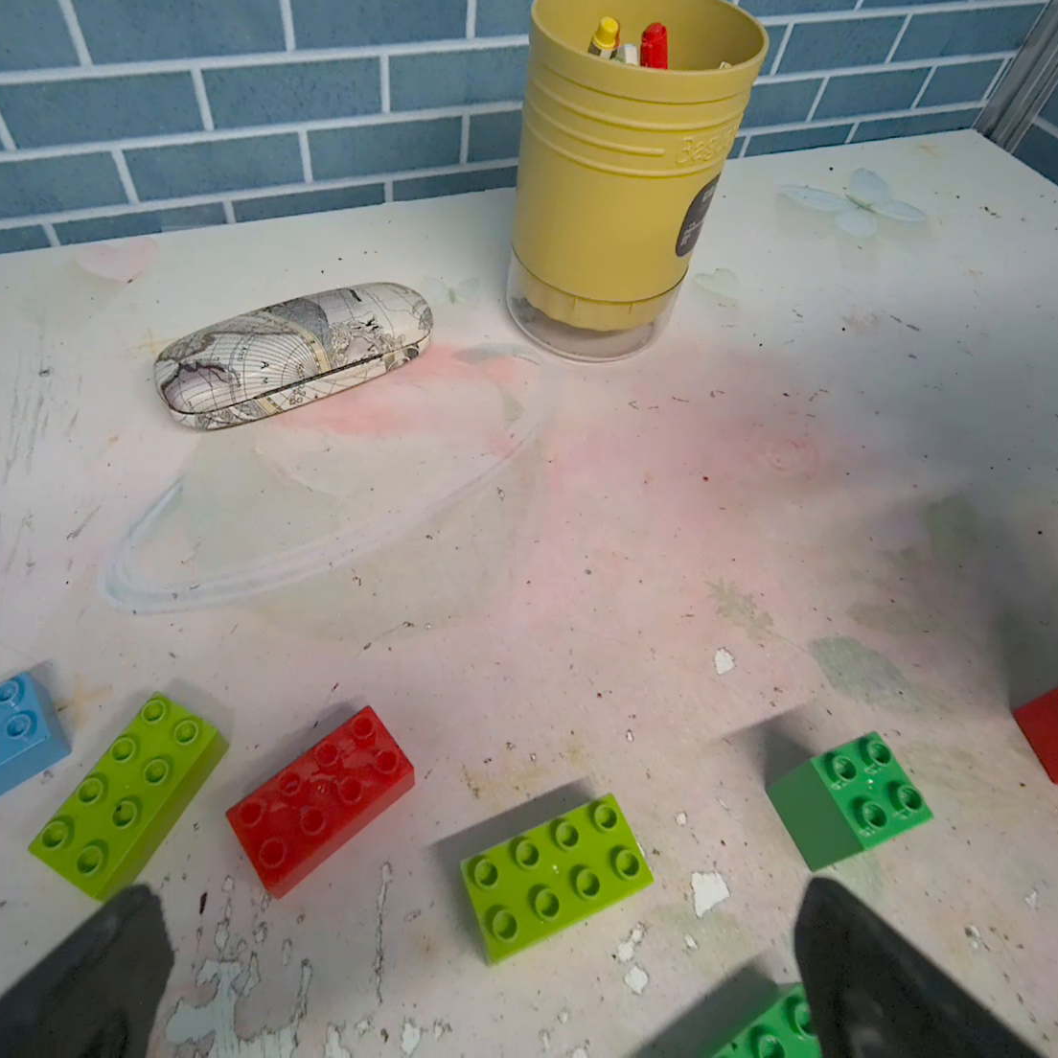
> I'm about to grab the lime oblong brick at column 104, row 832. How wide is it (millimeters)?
About 36 millimetres
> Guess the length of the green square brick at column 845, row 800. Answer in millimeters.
About 48 millimetres
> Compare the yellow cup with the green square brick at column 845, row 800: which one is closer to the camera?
The green square brick
